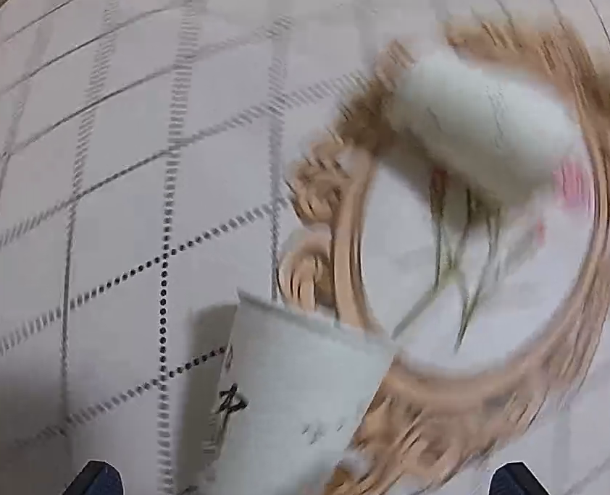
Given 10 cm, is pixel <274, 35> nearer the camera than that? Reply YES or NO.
NO.
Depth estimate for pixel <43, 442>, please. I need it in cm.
18.3
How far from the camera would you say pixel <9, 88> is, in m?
0.229
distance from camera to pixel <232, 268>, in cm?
21.2
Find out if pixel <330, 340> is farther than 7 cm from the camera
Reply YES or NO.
YES.
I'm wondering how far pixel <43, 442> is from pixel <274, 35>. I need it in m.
0.257
